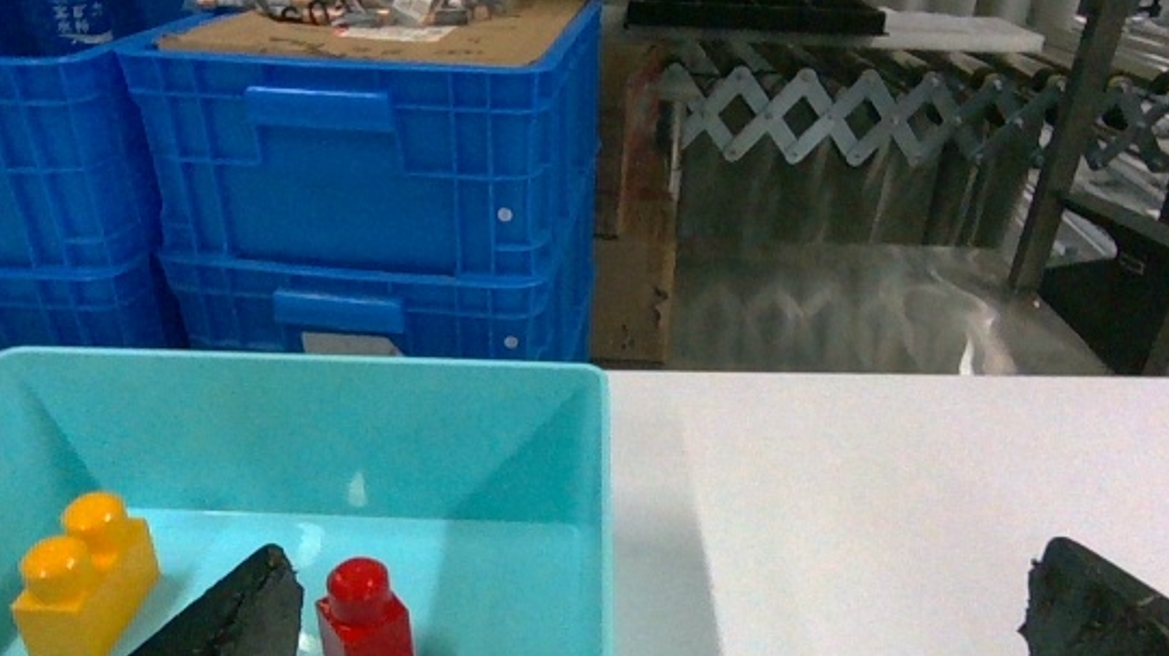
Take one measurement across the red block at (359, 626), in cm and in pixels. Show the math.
Actual size ≈ 3.9 cm
Edges: (322, 646), (403, 604)
Size in pixels = √((403 - 322)² + (646 - 604)²) = 91 px
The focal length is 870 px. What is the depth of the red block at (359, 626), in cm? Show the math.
Depth = focal length · actual size / size in pixels = 870 · 3.9 / 91 = 37.3 cm
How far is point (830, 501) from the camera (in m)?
0.521
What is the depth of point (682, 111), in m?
1.484
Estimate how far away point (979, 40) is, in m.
1.639
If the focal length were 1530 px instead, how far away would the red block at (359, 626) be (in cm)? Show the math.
Depth = focal length · actual size / size in pixels = 1530 · 3.9 / 91 = 65.6 cm
